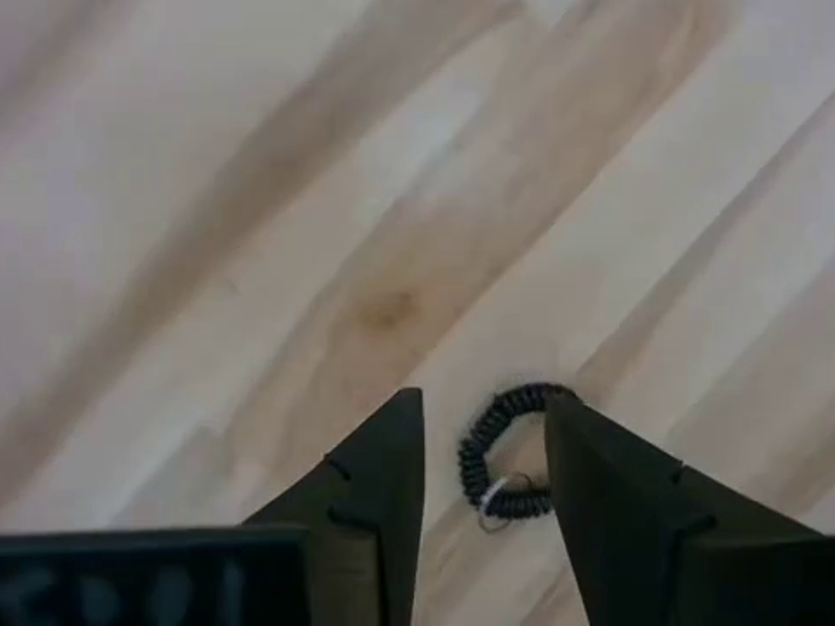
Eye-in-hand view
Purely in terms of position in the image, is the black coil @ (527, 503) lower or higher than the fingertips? The black coil @ (527, 503) is lower in the image.
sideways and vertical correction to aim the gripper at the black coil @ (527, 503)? Needs 0.8 in to the right and 3.0 in down to point at the black coil @ (527, 503).
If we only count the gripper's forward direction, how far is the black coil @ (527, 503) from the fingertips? Something like 2.8 in.
